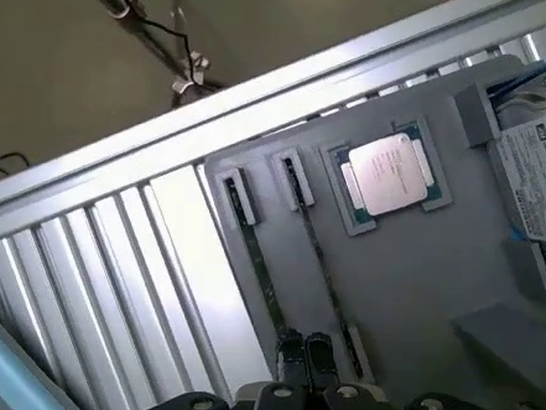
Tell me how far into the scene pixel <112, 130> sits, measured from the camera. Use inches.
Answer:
46.5 in
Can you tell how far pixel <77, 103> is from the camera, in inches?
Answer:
46.8 in
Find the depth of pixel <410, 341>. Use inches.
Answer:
11.8 in
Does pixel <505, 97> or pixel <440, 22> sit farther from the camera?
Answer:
pixel <440, 22>
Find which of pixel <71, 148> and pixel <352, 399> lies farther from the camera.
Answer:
pixel <71, 148>
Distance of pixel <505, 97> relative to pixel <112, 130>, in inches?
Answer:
42.0 in
